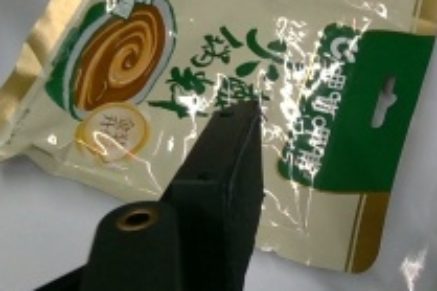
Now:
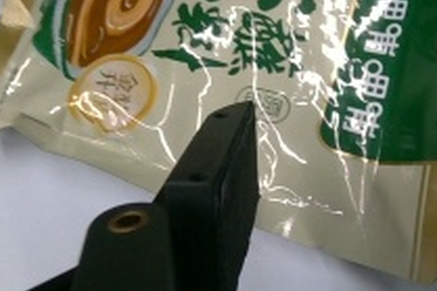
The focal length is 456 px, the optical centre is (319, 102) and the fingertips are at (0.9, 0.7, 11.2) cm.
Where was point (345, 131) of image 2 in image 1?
[297, 167]
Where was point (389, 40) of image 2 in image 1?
[331, 103]
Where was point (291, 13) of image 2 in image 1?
[260, 80]
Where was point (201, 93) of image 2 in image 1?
[187, 136]
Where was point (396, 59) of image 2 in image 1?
[336, 117]
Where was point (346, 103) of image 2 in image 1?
[298, 146]
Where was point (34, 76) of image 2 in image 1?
[44, 116]
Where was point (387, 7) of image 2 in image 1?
[331, 79]
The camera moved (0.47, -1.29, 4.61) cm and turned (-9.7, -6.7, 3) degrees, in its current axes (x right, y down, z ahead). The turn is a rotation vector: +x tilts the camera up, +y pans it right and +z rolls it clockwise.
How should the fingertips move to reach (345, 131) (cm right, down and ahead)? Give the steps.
Match in image 1: (297, 167)
Lens distortion: small
Corrected for the turn = (297, 167) rotated by (9.7, 6.7, -3) degrees = (352, 89)
Parallax in y = 89 - 131 = -42 px
Pixels from centre = 89 - 102 = -13 px
Depth = (focal length * move down - pixels from centre * move ahead) / parallax = (456 * (-1.29) - (-13) * 4.61) / (-42) = (-588.24 - (-59.93)) / (-42) = -528.31 / (-42) = 12.6 cm
Right of the camera = (x - centre x) * depth / focal length = (345 - 319) * 12.6 / 456 = 0.7 cm
Down from the camera = (y - centre y) * depth / focal length = (131 - 102) * 12.6 / 456 = 0.8 cm
From the fingertips = (right, down, depth) - fingertips = (0.7, 0.8, 12.6) - (0.9, 0.7, 11.2) = (-0.2, 0.1, 1.4) cm
Would closing now pinch that exact spot? maybe
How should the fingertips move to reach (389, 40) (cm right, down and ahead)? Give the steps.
Match in image 1: (331, 103)
Lens distortion: small
Corrected for the turn = (331, 103) rotated by (9.7, 6.7, -3) degrees = (383, 23)
Parallax in y = 23 - 40 = -17 px
Pixels from centre = 23 - 102 = -79 px
Depth = (focal length * move down - pixels from centre * move ahead) / parallax = (456 * (-1.29) - (-79) * 4.61) / (-17) = (-588.24 - (-364.19)) / (-17) = -224.05 / (-17) = 13.2 cm
Right of the camera = (x - centre x) * depth / focal length = (389 - 319) * 13.2 / 456 = 2.0 cm
Down from the camera = (y - centre y) * depth / focal length = (40 - 102) * 13.2 / 456 = -1.8 cm
From the fingertips = (right, down, depth) - fingertips = (2.0, -1.8, 13.2) - (0.9, 0.7, 11.2) = (1.1, -2.5, 2.0) cm
Would closing now pinch that exact spot? no
